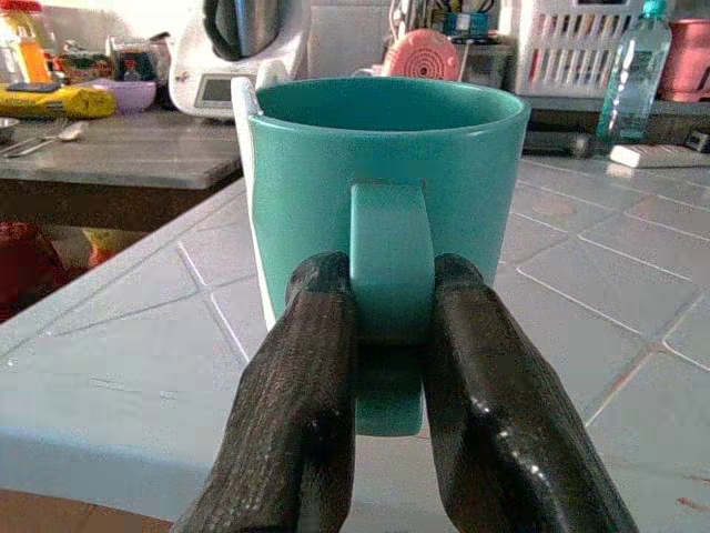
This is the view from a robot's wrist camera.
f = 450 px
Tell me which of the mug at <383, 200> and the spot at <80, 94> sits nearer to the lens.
The mug at <383, 200>.

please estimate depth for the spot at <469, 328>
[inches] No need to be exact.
Around 3 inches.

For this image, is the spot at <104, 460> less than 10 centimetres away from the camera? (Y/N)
N.

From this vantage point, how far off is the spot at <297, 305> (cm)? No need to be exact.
Around 7 centimetres.

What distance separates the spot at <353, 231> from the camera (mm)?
Around 87 millimetres.

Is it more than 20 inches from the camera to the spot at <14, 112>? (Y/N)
Y.

